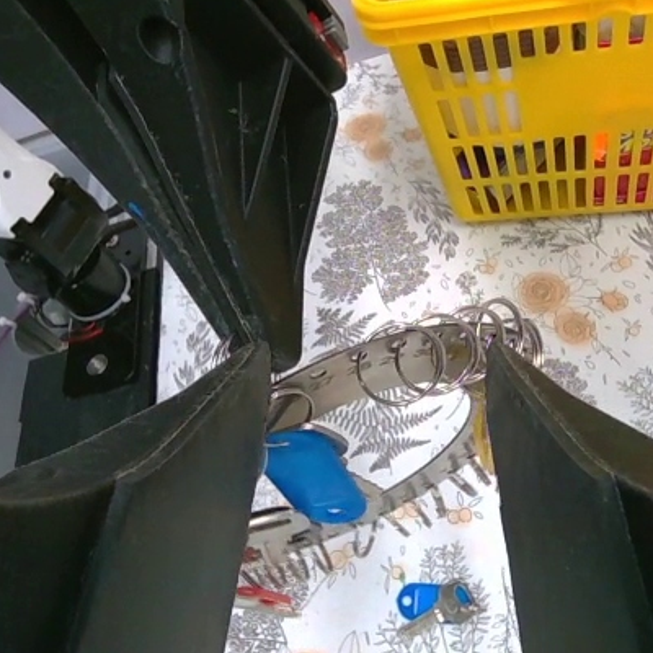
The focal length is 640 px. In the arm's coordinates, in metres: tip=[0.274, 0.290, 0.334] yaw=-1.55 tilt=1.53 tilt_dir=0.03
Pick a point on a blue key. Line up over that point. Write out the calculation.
Blue key: pixel (307, 472)
Going straight down, the gripper lands at: (487, 616)
Error right in the image ≈ -0.026 m
Error up in the image ≈ -0.012 m (as if seen from straight overhead; perspective puts the point's pixel above the landing spot)
Image right, in the arm's axes = (cos(yaw), sin(yaw)) = (cos(-1.55), sin(-1.55)) = (0.021, -1.000)
Image up, in the arm's axes = (-sin(yaw), cos(yaw)) = (1.000, 0.021)
Move = error right * image right + error up * image up = -0.026 * (0.021, -1.000) + (-0.012) * (1.000, 0.021) = (-0.013, 0.026) m
New position = tip + move = (0.274, 0.290) + (-0.013, 0.026) = (0.261, 0.316) m
Length of the move = sqrt((-0.013)^2 + 0.026^2) = 0.029 m
Already lined up (within 0.02 m)? 0.029 >= 0.02, so no
